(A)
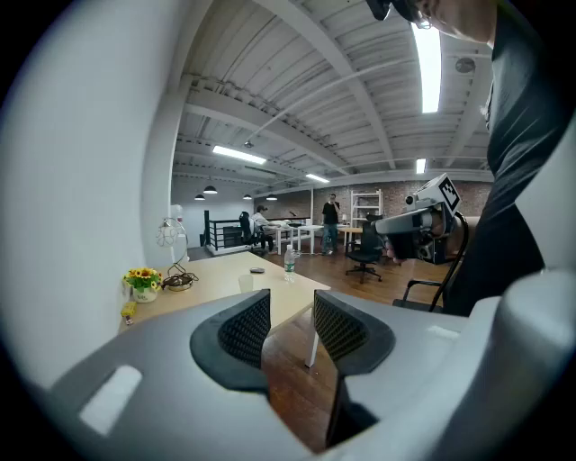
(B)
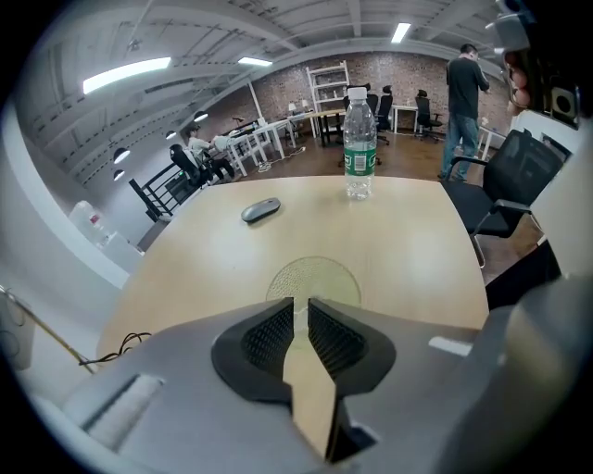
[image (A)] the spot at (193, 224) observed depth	4.84 metres
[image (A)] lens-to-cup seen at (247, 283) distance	0.65 metres
